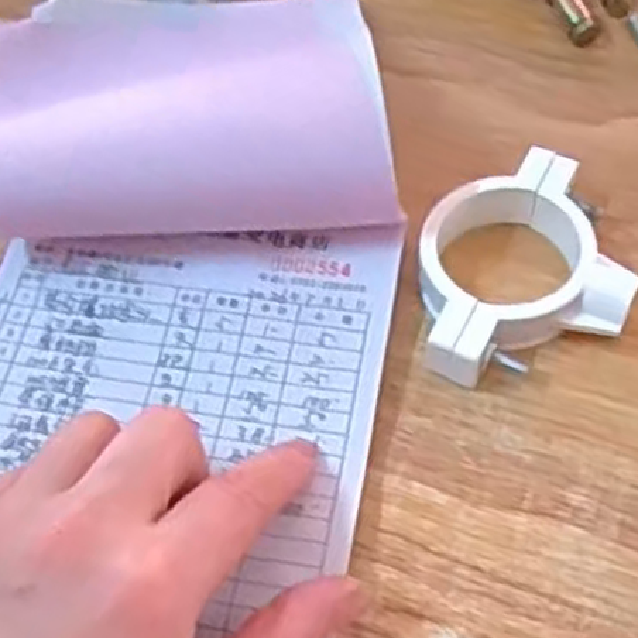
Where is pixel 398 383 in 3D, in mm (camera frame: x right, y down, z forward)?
(25, 20, 321)

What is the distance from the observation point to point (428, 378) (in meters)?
0.321

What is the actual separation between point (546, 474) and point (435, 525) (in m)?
0.037

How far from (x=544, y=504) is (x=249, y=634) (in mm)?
96

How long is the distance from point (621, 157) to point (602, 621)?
17.5 cm

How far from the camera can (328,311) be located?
325 millimetres

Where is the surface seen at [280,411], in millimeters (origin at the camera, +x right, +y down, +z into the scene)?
(-12, 28, 308)

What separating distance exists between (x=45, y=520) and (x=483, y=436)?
133mm

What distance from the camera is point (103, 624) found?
0.227 m

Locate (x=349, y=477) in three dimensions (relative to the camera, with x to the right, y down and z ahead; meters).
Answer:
(0.009, 0.046, 0.295)

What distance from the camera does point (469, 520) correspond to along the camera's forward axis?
0.292m

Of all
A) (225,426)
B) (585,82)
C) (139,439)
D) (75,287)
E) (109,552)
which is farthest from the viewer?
(585,82)

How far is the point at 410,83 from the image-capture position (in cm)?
39.1

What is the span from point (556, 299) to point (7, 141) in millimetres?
181

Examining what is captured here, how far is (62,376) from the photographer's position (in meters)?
0.320

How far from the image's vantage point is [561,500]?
0.294 meters

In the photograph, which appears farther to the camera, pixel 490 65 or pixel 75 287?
pixel 490 65

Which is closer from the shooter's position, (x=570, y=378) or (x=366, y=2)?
(x=570, y=378)

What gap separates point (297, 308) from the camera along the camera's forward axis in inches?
12.86

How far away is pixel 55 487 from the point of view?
252 mm

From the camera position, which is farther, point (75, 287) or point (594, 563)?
point (75, 287)

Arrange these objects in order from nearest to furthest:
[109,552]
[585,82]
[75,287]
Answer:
[109,552], [75,287], [585,82]

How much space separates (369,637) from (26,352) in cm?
14.0
